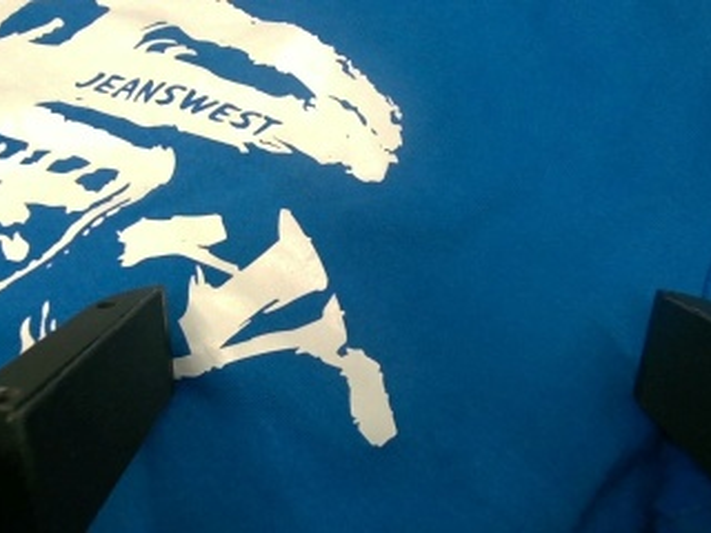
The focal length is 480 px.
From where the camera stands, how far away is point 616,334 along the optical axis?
0.282ft

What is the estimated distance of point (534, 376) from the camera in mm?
83

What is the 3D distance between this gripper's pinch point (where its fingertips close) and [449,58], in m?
0.061

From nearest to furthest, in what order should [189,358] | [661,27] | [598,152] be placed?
1. [189,358]
2. [598,152]
3. [661,27]

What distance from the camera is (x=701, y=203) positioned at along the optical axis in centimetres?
9.7

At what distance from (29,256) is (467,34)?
0.118 m

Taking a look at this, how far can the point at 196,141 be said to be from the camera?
12.0 centimetres

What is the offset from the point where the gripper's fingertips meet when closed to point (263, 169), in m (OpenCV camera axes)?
(-0.031, -0.030, 0.003)

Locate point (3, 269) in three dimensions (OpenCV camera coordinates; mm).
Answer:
(-75, 1, 102)

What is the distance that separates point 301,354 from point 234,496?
0.025 meters

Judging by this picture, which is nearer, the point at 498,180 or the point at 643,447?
the point at 643,447

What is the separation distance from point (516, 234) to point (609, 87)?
0.050 m

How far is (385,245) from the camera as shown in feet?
0.311

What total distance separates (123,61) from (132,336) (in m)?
0.097

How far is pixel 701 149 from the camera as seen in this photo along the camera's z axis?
0.103 m

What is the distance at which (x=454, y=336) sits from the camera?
0.086 metres

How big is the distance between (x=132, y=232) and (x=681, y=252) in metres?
0.113

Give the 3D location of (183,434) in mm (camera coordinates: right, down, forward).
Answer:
(-28, 27, 79)

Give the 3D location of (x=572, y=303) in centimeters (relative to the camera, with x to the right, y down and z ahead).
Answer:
(4.0, 0.7, 8.9)

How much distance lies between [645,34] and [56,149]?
15.2 centimetres

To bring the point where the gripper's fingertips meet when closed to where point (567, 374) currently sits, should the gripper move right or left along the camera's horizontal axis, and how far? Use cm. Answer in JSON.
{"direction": "right", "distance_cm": 2.8}

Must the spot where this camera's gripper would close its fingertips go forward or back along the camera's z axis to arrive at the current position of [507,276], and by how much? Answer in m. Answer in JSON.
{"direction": "back", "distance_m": 0.021}

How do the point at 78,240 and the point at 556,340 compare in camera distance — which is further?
the point at 78,240

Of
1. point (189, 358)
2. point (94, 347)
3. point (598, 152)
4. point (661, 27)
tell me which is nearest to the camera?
point (94, 347)

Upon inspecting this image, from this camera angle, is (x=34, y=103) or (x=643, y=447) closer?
(x=643, y=447)

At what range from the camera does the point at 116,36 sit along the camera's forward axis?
0.136 meters

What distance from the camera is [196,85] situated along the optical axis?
0.128 metres
